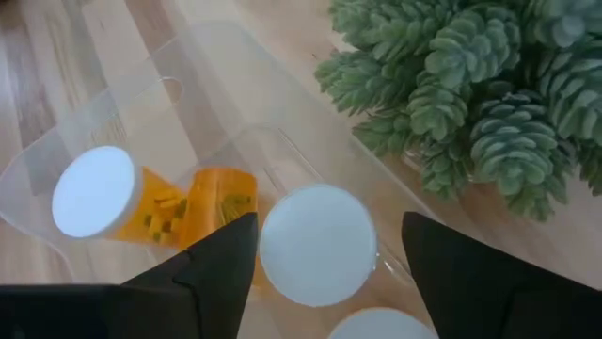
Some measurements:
Q: How far off is the white-capped bottle from the hand's fingertips (meters)? Tell me briefly.
A: Measured from the fingertips, the white-capped bottle is 0.010 m away.
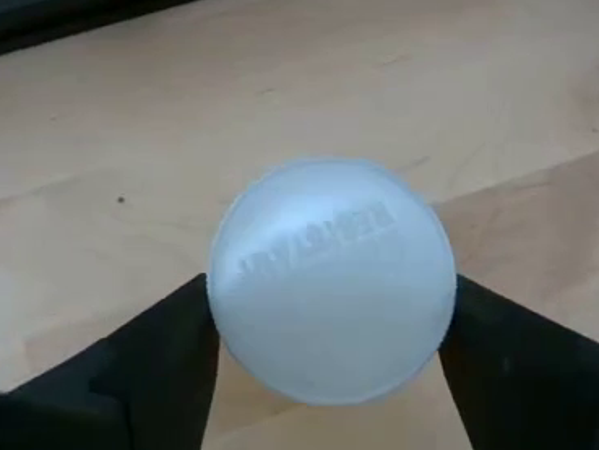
Q: How far off is the round white cap at (330, 275) from the hand's fingertips (meters)? Tell me briefly.
A: Measured from the fingertips, the round white cap at (330, 275) is 0.020 m away.
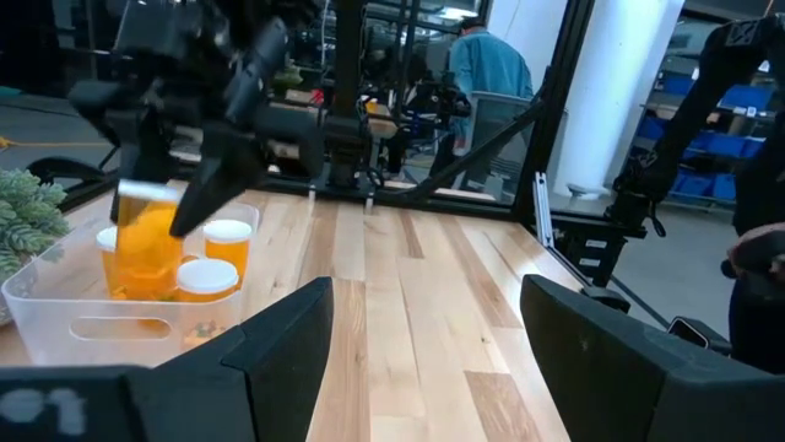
Q: How far off is the basket at (74, 330) from the hand's fingertips (meters)? Tell me briefly.
A: Measured from the fingertips, the basket at (74, 330) is 0.264 m away.
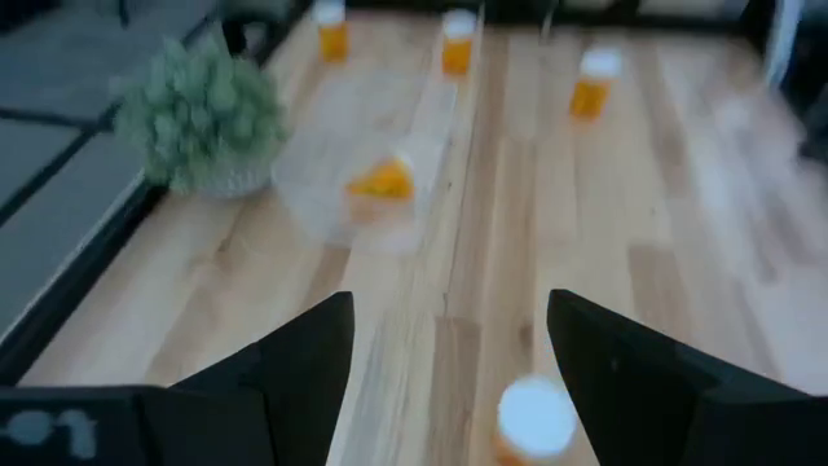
Q: How far off is the bottle at (533, 421) from the hand's fingertips (meters)? Tell me briefly.
A: Measured from the fingertips, the bottle at (533, 421) is 0.181 m away.
